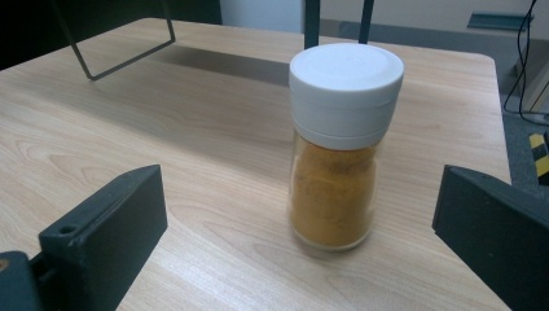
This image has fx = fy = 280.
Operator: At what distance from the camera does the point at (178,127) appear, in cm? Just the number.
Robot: 42.2
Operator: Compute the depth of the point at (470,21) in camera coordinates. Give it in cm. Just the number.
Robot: 146.1
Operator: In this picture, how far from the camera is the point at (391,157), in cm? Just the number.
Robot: 34.8
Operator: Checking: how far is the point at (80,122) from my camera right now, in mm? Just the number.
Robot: 445
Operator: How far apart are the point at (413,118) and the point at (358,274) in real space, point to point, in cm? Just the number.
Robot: 26.3
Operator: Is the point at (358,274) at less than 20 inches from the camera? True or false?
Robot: true
